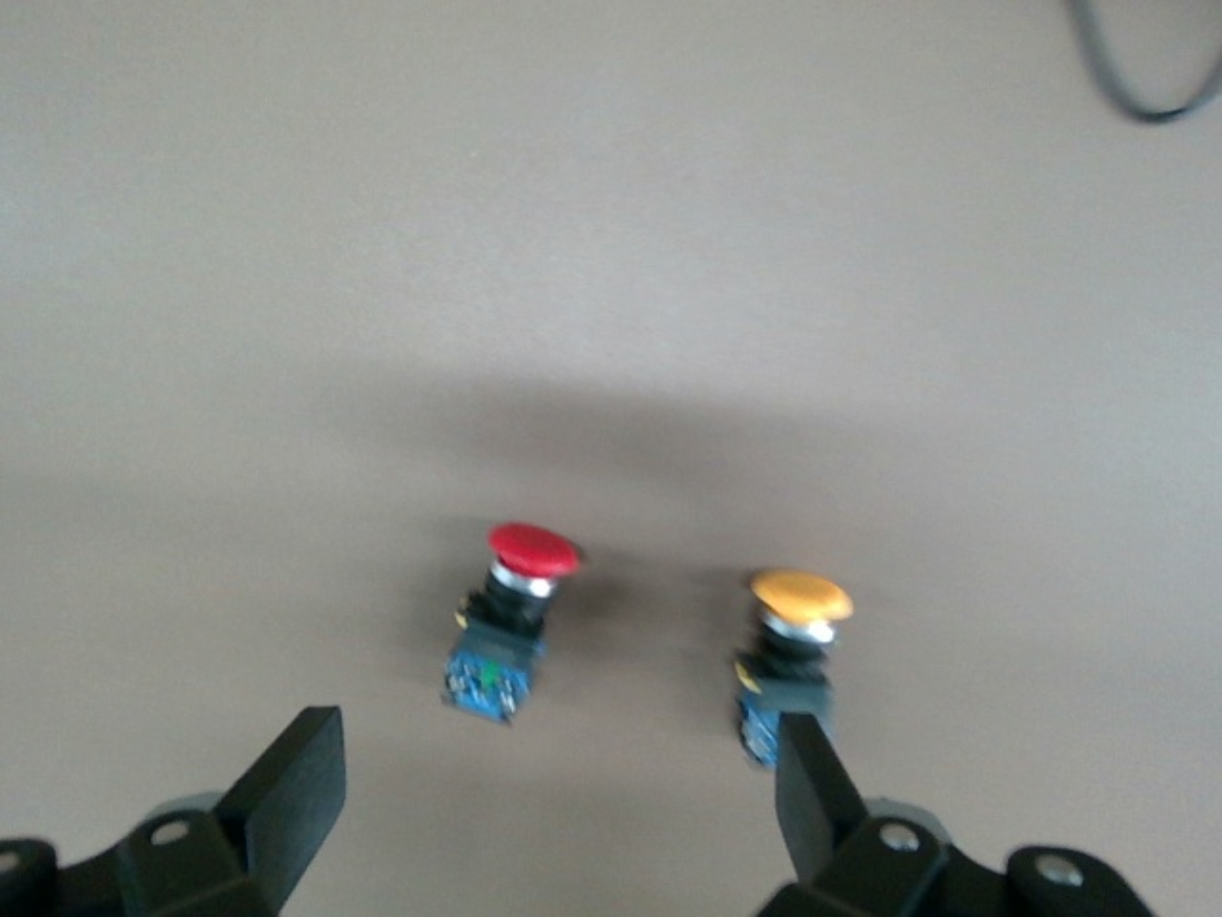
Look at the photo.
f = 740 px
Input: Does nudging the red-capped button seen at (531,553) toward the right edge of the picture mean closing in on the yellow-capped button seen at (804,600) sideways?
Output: yes
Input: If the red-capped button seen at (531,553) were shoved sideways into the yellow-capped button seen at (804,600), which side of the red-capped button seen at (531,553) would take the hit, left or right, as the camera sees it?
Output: right
